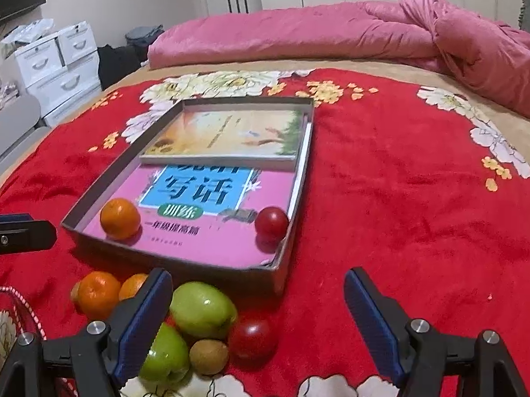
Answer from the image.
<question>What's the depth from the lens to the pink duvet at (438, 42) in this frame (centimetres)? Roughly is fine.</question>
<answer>Estimated at 47 centimetres.</answer>
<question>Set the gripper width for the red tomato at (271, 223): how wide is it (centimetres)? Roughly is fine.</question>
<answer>Somewhere near 3 centimetres.</answer>
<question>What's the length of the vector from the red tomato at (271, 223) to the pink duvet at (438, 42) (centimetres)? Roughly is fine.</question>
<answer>Around 64 centimetres, point to point.</answer>
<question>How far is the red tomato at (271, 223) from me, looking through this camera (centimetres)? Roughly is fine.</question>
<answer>About 21 centimetres.</answer>
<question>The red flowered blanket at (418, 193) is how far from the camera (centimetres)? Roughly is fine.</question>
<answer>Roughly 24 centimetres from the viewpoint.</answer>
